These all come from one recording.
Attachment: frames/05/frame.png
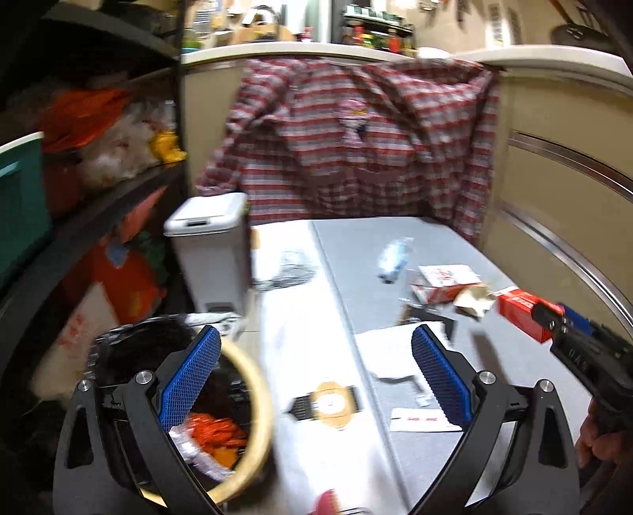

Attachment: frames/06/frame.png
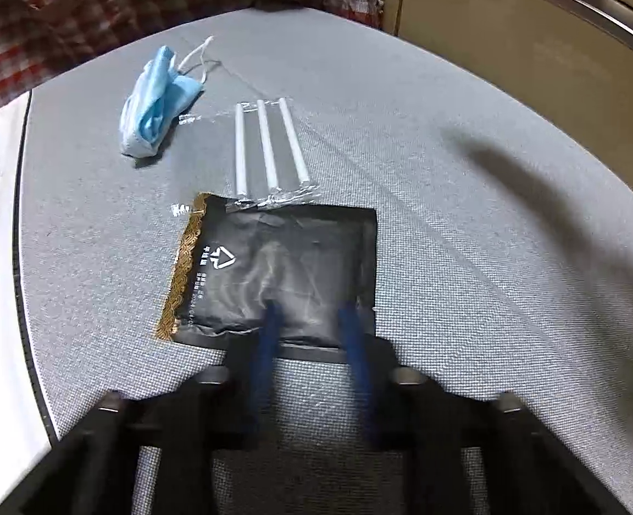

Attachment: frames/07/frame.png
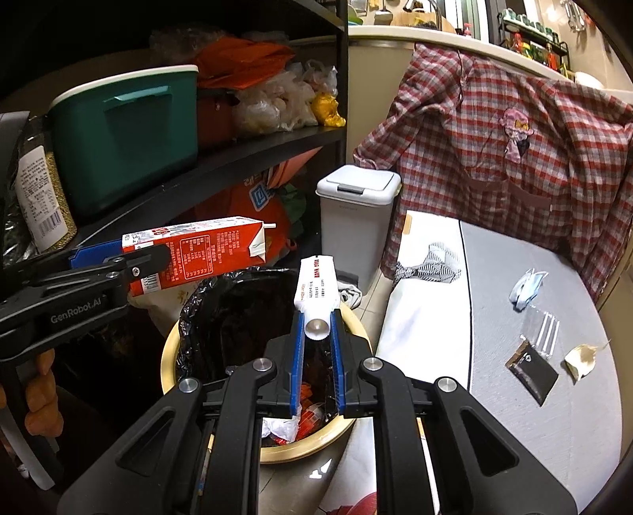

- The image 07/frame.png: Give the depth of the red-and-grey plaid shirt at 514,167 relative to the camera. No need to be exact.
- Its depth is about 0.46 metres.
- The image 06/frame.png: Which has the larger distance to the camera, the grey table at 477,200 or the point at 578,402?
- The grey table at 477,200 is the farther one.
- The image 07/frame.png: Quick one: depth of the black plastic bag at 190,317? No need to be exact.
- Looks like 0.30 metres.
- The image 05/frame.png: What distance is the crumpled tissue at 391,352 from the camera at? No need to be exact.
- The crumpled tissue at 391,352 sits about 0.28 metres away.
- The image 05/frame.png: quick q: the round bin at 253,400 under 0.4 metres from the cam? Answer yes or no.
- yes
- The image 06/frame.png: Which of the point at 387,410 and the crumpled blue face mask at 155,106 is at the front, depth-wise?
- It's the point at 387,410.
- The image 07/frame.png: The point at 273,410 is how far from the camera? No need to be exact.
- The depth is 0.06 metres.
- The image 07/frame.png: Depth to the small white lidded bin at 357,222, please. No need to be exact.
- 0.61 metres or so.
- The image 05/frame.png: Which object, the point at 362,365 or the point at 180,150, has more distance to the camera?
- My answer is the point at 180,150.
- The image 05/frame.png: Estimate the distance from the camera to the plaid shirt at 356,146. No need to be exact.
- Roughly 0.66 metres.
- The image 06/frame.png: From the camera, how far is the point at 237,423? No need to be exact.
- Somewhere near 0.07 metres.
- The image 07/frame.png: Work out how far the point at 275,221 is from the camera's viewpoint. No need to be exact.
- Estimated at 0.62 metres.
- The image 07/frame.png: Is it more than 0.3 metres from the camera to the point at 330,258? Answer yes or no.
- no
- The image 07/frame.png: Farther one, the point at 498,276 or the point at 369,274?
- The point at 369,274 sits farther back.
